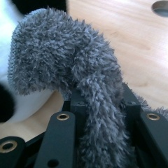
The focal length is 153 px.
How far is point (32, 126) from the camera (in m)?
0.17
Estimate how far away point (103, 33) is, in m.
0.24
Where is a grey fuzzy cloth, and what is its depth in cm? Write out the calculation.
Position in the image: (78, 70)
Opposite edges: (21, 20), (132, 151)
Size in the image = √((132 - 21)² + (151 - 20)²) = 172 px
Real size ≈ 9.6 cm
Distance = focal length · real size / size in the image = 153 · 9.6 / 172 = 8.5 cm
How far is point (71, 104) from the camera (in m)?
0.08
